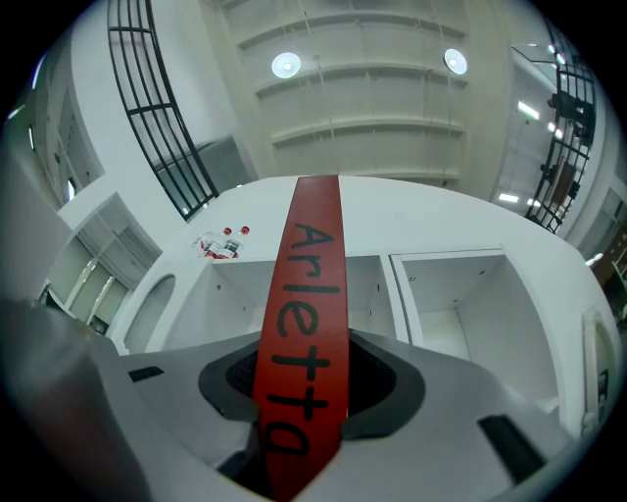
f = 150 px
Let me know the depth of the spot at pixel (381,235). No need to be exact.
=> The camera is 64 centimetres from the spot at pixel (381,235).
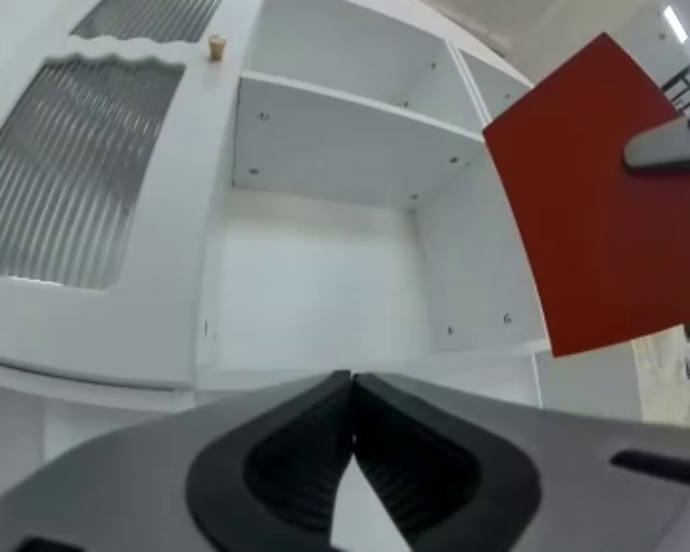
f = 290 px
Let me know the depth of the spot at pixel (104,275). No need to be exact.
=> The camera is 18 centimetres from the spot at pixel (104,275).
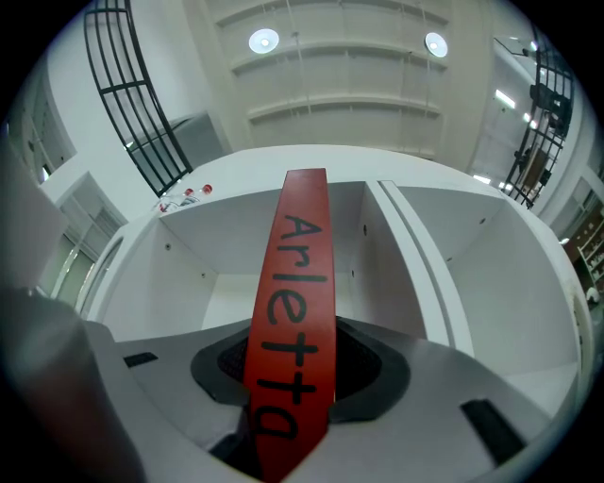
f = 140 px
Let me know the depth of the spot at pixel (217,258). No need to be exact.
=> The camera is 34 centimetres from the spot at pixel (217,258).
